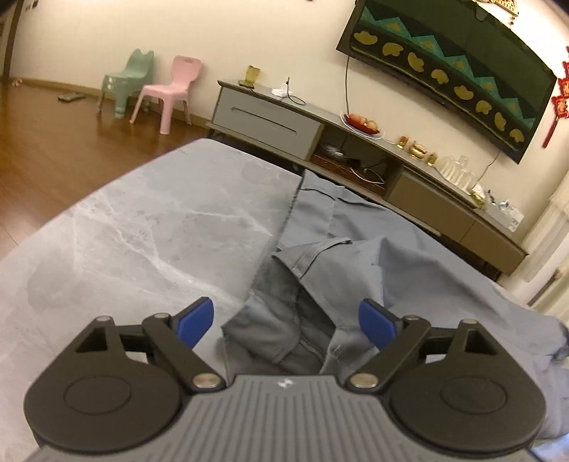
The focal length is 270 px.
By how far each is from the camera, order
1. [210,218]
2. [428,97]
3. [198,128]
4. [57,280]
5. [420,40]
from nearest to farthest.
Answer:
[57,280] → [210,218] → [420,40] → [428,97] → [198,128]

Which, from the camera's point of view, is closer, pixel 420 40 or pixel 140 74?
pixel 420 40

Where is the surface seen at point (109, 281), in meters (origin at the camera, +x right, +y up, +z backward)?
(-0.174, -0.039, -0.221)

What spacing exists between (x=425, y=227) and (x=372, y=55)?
1100 millimetres

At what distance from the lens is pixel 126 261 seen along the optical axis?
24.6 centimetres

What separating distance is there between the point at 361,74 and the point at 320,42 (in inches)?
13.57

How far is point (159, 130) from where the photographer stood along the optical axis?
1.658 metres

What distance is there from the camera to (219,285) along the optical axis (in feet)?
0.894

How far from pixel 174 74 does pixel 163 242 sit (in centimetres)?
200.4

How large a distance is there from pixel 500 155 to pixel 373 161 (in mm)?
997

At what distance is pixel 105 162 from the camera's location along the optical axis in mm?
1209

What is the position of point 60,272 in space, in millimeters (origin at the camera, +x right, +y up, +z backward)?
(-229, -31, -198)

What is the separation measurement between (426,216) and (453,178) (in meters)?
0.357

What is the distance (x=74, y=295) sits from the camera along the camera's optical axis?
192 mm

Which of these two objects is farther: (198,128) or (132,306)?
(198,128)

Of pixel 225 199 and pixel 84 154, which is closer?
pixel 225 199

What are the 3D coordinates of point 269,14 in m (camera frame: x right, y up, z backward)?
(-0.110, 1.534, -1.303)

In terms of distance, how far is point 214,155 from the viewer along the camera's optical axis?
19.42 inches

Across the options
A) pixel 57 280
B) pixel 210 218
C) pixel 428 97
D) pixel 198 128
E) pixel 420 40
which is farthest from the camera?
pixel 198 128

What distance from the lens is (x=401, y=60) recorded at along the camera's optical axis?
1.212 m

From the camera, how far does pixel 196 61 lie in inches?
61.72

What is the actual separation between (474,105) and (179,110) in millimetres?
2121

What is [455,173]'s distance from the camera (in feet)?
4.712
